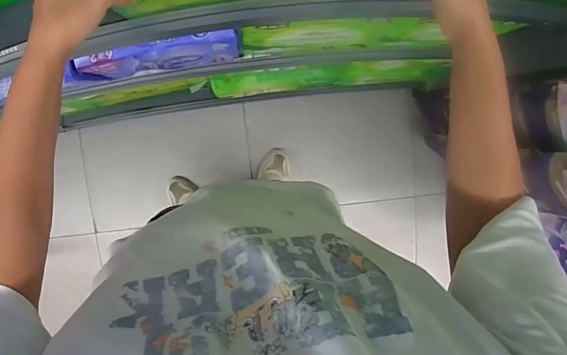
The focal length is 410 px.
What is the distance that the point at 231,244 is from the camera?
1.054ft

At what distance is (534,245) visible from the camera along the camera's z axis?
11.42 inches

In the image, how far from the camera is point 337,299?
25.9 centimetres

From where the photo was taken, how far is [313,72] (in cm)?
110.6

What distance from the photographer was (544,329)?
0.692 feet
